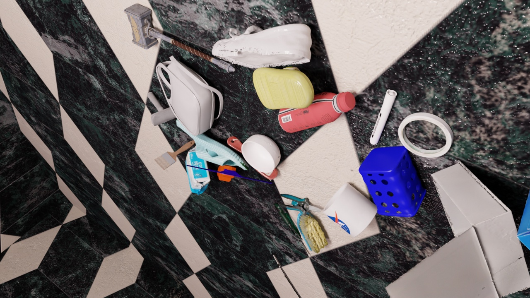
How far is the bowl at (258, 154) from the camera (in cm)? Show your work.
Edges: (246, 139), (276, 166)
Physical size across the line of sight ≈ 10.5 cm
Size in pixels = sqrt((276 - 246)^2 + (166 - 139)^2) = 40 px
Focal length ≈ 380 px
Depth = focal length * physical size / size in pixels = 380 * 10.5 / 40 = 99.8 cm
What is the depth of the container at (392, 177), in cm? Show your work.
Edges: (377, 147), (408, 217)
Physical size across the line of sight ≈ 15.1 cm
Size in pixels = sqrt((408 - 377)^2 + (217 - 147)^2) = 77 px
Depth = focal length * physical size / size in pixels = 380 * 15.1 / 77 = 74.5 cm
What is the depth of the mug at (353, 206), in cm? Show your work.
Edges: (333, 195), (368, 224)
Physical size across the line of sight ≈ 10.9 cm
Size in pixels = sqrt((368 - 333)^2 + (224 - 195)^2) = 45 px
Depth = focal length * physical size / size in pixels = 380 * 10.9 / 45 = 92.0 cm
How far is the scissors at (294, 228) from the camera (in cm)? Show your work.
Edges: (276, 203), (312, 250)
Physical size across the line of sight ≈ 17.9 cm
Size in pixels = sqrt((312 - 276)^2 + (250 - 203)^2) = 59 px
Depth = focal length * physical size / size in pixels = 380 * 17.9 / 59 = 115.3 cm
